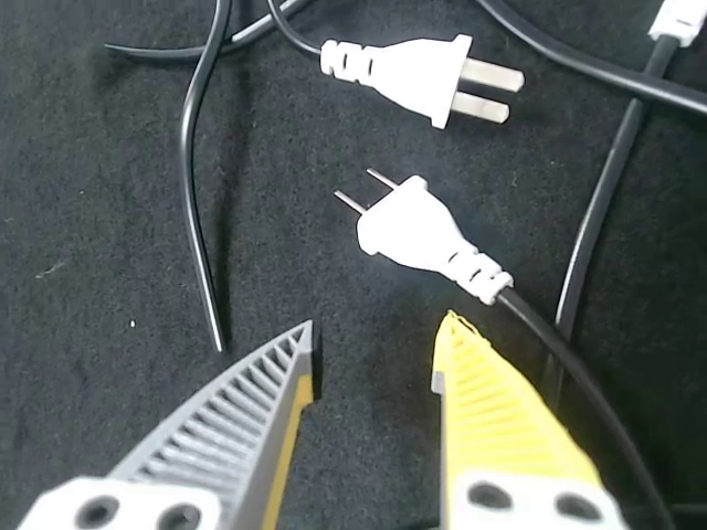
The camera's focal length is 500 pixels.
Determine whether the black bench at (101,277) is located at a distance greater than 30 centimeters from the camera. No
Compute the depth difference, the spot at (242,299) minus the spot at (662,506). I need it in centimeters. Answer in a sentence. From the viewpoint, the spot at (242,299) is farther than the spot at (662,506) by approximately 4.9 centimeters.
How far does the camera sit from the white two-prong plug at (419,229) (centimeters)? Answer in a sentence. Measured from the camera, the white two-prong plug at (419,229) is 12.6 centimeters away.
How far off is the spot at (224,232) from whoever took this picture (centimeters)? Answer in a sentence. Looking through the camera, the spot at (224,232) is about 17.0 centimeters away.
How far off is the white two-prong plug at (419,229) from the black bench at (101,277) (centimeters)? Answer in a sentence. The actual distance between the black bench at (101,277) and the white two-prong plug at (419,229) is close to 12.5 centimeters.
which one closer to camera, the spot at (393,224) or the spot at (168,357)? Answer in a sentence. Looking at the spot at (393,224) and the spot at (168,357), the camera sits closer to the spot at (393,224).
In this picture, how far from the camera is the spot at (40,469) (centimeters)? Answer in a sentence. The spot at (40,469) appears at a camera distance of 18.5 centimeters.
